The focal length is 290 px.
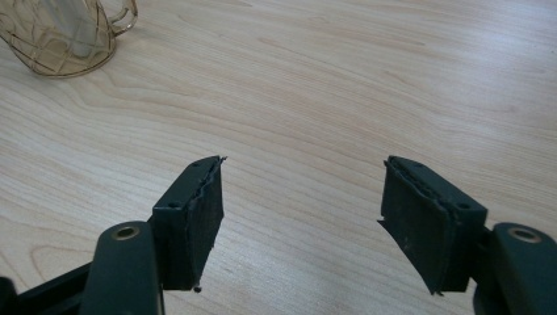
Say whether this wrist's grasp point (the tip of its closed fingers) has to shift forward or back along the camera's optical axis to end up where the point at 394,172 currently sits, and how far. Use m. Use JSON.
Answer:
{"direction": "back", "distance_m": 0.022}

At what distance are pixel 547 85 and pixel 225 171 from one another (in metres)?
0.263

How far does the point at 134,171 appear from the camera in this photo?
6.84 inches

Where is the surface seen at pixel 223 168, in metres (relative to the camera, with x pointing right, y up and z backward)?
(-0.033, -0.007, -0.176)

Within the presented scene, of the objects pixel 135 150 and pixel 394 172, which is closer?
pixel 394 172

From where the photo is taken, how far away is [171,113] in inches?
8.01

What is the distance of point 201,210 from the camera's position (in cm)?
7.8

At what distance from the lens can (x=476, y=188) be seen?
0.560 ft

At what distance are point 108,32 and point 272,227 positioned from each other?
0.213 metres

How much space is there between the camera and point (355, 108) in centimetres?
21.0

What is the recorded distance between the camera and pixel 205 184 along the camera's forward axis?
0.273ft

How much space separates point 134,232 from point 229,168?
0.362 ft

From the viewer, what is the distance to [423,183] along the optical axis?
79mm

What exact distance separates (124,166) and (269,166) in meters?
0.090

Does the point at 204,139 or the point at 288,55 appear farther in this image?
the point at 288,55

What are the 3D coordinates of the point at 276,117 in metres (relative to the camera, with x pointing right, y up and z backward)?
(-0.001, 0.028, -0.203)

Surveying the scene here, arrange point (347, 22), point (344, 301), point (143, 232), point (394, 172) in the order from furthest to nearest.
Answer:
point (347, 22)
point (344, 301)
point (394, 172)
point (143, 232)

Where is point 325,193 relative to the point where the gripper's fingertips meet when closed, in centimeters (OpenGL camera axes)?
(1.9, -1.5, -5.4)

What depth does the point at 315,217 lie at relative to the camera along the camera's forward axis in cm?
15.8

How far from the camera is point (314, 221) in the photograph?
15.7cm

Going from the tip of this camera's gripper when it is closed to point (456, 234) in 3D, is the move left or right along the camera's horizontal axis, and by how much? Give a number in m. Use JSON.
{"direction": "right", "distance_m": 0.033}

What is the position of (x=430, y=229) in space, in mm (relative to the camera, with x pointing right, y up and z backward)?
(39, -19, -74)

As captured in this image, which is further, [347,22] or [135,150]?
[347,22]

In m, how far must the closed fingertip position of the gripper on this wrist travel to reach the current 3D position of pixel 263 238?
0.055

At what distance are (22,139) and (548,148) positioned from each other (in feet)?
1.146

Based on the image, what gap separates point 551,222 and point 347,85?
0.492ft

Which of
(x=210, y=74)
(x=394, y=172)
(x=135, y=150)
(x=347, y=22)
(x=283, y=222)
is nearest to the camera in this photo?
(x=394, y=172)
